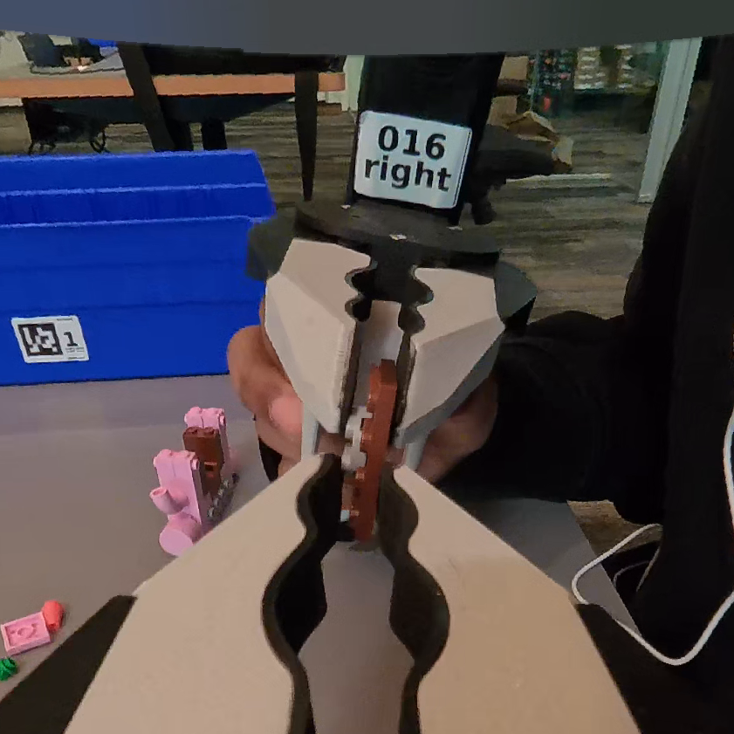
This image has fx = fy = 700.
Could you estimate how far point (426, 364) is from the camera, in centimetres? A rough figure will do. The camera is 16 centimetres from point (426, 364).
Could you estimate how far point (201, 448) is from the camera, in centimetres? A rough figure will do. The camera is 34 centimetres from point (201, 448).
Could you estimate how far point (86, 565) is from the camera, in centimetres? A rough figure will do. The camera is 31 centimetres from point (86, 565).
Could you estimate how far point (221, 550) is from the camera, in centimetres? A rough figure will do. The camera is 10 centimetres from point (221, 550).
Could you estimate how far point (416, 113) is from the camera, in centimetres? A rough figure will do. The camera is 27 centimetres from point (416, 113).
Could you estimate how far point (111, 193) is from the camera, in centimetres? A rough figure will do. The camera is 62 centimetres from point (111, 193).
